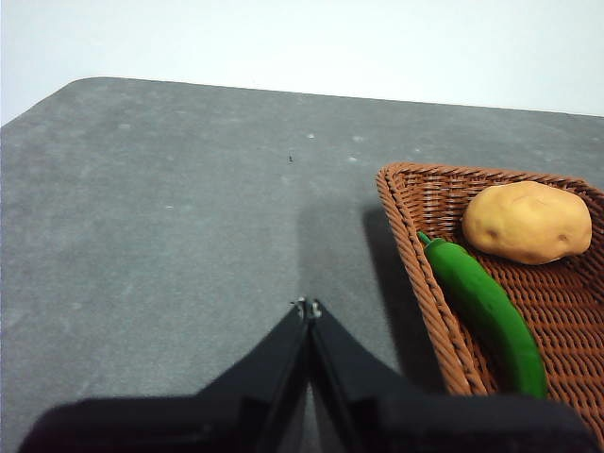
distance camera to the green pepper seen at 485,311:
0.26m
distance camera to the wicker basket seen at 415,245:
0.27m
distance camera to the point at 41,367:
0.24m
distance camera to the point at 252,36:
0.68m
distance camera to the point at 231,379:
0.08m
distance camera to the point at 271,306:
0.29m
